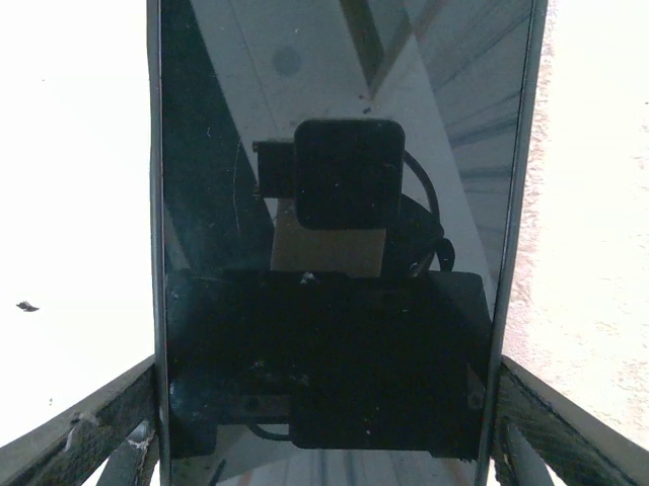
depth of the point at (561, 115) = 86 millimeters.
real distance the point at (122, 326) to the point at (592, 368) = 115 millimeters.
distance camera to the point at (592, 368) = 97 millimeters.
